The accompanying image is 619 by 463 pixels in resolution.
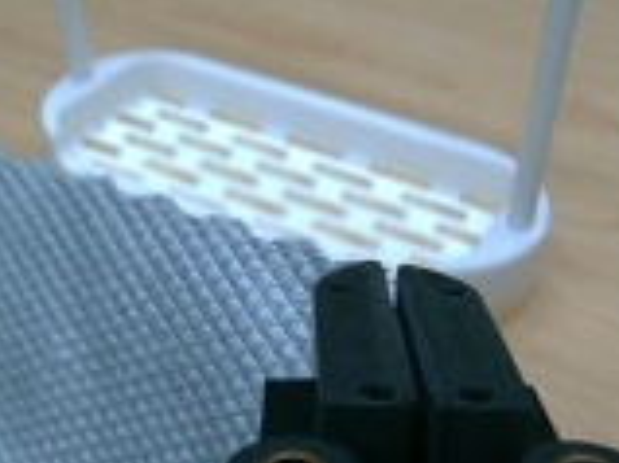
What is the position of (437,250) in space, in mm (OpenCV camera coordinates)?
(37, 6, 242)

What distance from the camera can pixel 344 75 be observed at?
0.355m

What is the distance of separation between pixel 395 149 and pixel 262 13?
15.8 cm

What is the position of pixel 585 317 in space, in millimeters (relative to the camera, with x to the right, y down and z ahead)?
(79, 25, 239)

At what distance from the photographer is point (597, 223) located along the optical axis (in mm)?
276

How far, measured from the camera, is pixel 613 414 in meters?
0.210

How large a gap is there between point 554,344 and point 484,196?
0.178ft

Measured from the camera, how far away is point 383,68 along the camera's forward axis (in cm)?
36.2

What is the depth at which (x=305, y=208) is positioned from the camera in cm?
25.9

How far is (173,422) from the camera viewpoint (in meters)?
0.109

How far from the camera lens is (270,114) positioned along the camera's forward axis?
295mm

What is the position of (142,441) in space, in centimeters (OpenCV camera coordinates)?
(-2.2, 2.8, 11.1)

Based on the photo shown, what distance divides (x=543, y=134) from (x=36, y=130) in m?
0.191

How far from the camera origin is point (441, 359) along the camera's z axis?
0.274 ft

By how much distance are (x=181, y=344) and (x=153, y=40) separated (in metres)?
0.288

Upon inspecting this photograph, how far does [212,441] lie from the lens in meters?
0.106
